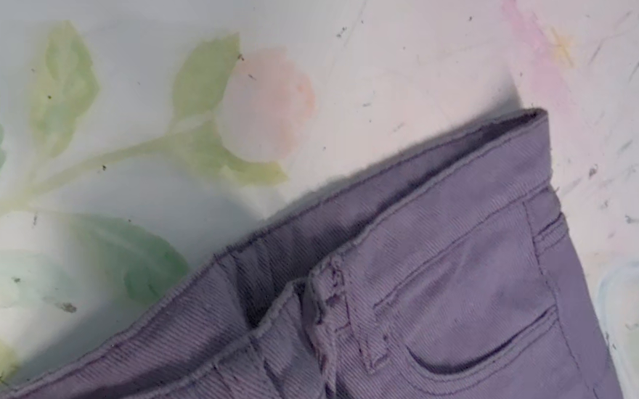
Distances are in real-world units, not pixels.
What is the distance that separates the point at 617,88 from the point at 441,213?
0.157m

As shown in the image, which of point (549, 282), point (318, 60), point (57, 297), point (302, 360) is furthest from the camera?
point (549, 282)

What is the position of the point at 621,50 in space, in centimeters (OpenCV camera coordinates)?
(16.5, -7.5, 33.9)

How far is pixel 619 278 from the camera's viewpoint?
0.340 meters

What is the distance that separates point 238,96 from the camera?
0.202 meters

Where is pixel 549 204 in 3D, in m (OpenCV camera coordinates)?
(0.116, 0.006, 0.291)

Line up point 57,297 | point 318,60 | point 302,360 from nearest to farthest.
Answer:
point 57,297, point 302,360, point 318,60

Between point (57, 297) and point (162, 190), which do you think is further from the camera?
point (162, 190)

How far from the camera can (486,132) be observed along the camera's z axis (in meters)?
0.270

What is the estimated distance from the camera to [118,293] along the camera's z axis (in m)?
0.170

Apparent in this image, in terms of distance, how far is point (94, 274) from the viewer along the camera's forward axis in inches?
6.53

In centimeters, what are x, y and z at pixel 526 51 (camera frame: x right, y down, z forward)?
(10.1, -6.8, 29.5)

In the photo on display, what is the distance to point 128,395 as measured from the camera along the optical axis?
0.153m

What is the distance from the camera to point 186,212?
18.7 centimetres

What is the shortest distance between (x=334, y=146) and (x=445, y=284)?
8.3cm

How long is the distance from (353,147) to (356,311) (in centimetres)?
6.8

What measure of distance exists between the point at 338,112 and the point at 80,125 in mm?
110

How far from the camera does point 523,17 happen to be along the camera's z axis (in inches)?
11.55

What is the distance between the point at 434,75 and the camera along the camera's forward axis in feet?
0.850

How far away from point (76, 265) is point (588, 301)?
284mm

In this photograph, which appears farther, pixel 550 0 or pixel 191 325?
pixel 550 0

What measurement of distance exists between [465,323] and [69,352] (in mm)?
188

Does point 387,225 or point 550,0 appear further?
point 550,0
